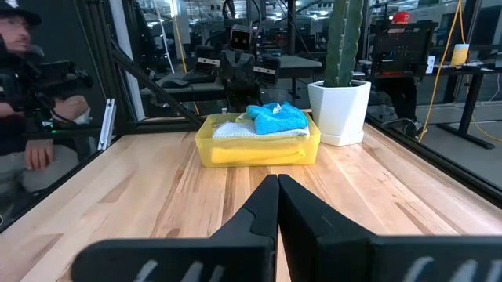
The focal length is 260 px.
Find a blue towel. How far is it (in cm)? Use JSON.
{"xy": [288, 120], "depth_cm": 52.4}
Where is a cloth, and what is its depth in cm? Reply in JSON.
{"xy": [230, 129], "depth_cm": 54.7}
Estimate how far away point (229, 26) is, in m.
0.61
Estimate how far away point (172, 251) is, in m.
0.04
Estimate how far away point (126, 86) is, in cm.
73.0
